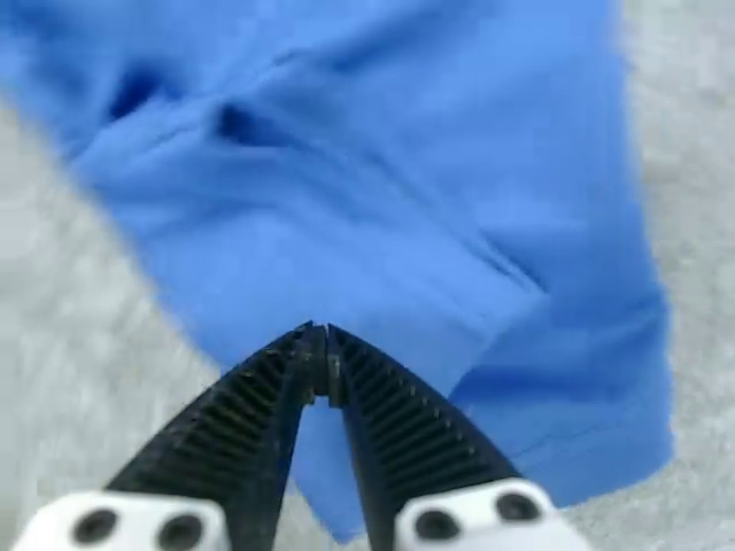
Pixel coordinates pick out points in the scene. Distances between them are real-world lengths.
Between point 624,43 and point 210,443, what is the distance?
141mm

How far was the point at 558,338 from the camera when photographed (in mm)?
163

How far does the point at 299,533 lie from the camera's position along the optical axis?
0.208 m

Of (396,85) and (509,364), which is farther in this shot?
(509,364)

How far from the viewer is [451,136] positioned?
0.457 feet

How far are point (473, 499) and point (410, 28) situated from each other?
106 millimetres

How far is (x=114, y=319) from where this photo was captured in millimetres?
167

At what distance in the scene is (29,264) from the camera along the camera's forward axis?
0.157m

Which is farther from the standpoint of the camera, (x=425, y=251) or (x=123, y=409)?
(x=123, y=409)

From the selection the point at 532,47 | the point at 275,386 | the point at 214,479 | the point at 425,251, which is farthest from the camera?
the point at 425,251

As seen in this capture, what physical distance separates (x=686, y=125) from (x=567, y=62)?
4.6 cm

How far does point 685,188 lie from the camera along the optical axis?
6.19 inches

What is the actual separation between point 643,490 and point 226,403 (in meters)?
0.186

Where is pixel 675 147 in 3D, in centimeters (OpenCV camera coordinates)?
(9.1, -3.5, 15.2)

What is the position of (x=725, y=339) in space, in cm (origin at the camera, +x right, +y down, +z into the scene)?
(12.6, 2.4, 18.0)

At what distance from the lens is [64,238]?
0.507 feet

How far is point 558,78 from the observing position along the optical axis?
133mm
